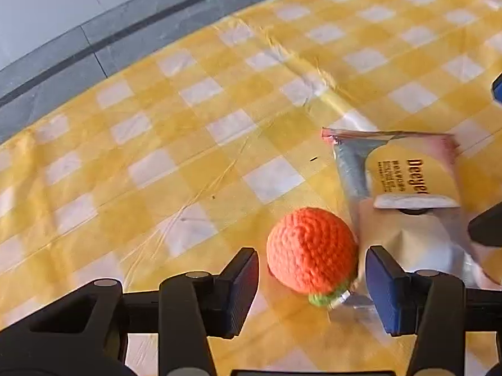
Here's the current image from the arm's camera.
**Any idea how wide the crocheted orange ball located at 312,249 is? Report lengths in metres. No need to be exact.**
0.04m

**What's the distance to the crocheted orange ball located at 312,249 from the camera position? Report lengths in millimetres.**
179mm

